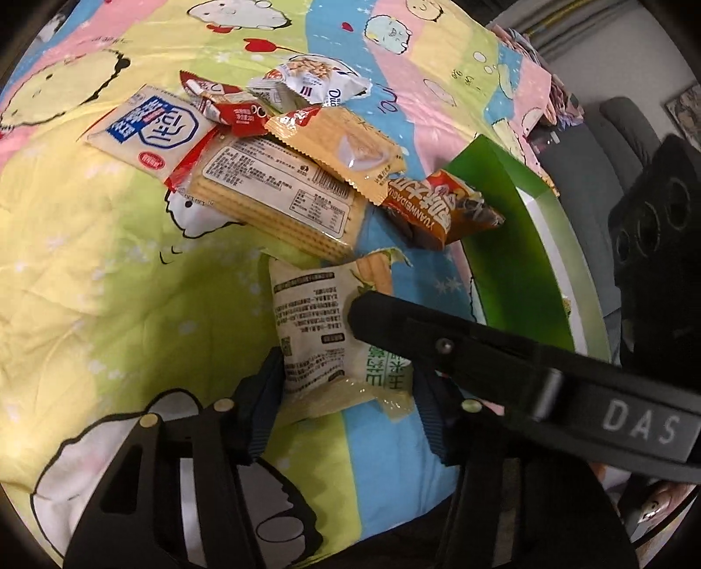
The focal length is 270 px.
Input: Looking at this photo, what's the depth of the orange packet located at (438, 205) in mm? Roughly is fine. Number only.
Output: 147
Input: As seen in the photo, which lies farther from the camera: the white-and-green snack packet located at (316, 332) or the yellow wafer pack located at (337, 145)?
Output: yellow wafer pack
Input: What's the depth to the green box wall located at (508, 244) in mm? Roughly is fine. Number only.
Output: 182
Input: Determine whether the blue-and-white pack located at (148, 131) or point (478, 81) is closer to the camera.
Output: blue-and-white pack located at (148, 131)
